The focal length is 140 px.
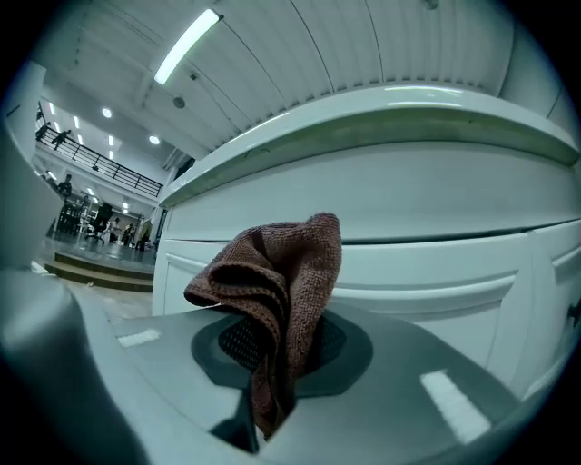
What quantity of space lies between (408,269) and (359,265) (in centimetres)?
3.5

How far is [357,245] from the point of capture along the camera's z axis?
0.10m

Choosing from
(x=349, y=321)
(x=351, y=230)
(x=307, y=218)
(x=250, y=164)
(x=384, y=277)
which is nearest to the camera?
(x=349, y=321)

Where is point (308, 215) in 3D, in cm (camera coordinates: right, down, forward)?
(1.6, -1.1, 12.3)

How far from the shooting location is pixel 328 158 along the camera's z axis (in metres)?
0.13

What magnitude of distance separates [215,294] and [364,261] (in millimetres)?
100

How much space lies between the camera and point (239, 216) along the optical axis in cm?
16.4

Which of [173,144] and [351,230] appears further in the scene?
[173,144]

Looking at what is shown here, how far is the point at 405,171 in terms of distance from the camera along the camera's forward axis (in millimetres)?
92

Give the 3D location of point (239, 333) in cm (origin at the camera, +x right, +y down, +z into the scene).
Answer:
(-2.8, 5.7, 6.1)

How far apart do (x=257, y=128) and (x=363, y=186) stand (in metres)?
0.15

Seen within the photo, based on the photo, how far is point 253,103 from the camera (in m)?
1.69

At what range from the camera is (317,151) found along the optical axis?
0.428ft

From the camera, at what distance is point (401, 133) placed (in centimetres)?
9.0

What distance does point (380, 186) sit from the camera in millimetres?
99

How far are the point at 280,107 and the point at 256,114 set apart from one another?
1.416 feet

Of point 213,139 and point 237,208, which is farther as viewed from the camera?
point 213,139

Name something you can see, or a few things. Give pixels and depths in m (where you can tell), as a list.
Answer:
- cloth [277,290]: 0.077 m
- cabinet [437,236]
